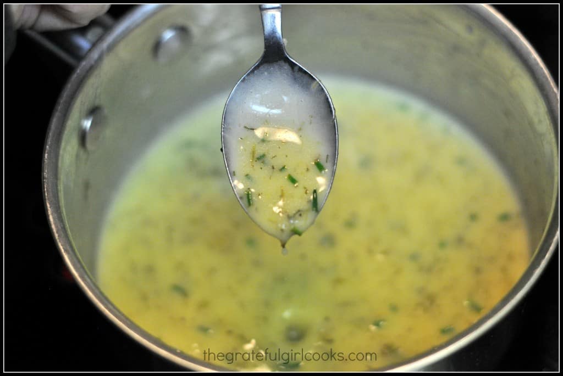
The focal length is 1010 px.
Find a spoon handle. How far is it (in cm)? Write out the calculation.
Location: (272, 32)
Edges: (270, 4), (275, 61)
Apparent size = sqrt((275 - 270)^2 + (61 - 4)^2) = 57 px
Real size: about 2.0 cm
Depth = focal length * real size / apparent size = 1010 * 2.0 / 57 = 35.4 cm
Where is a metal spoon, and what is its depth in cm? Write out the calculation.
Location: (287, 120)
Edges: (274, 4), (283, 245)
Apparent size = sqrt((283 - 274)^2 + (245 - 4)^2) = 241 px
Real size: about 8.8 cm
Depth = focal length * real size / apparent size = 1010 * 8.8 / 241 = 36.9 cm
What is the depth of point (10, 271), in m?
0.40
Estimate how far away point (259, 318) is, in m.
0.38
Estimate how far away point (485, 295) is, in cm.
39.1
